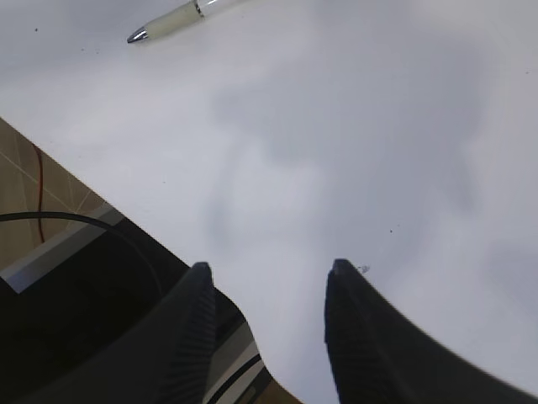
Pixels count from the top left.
the pen above/below tool axis (wrist cam): Up by 52 millimeters.
the pen horizontal offset from tool tip: Left by 76 millimeters.
depth at the pen: 282 millimeters.
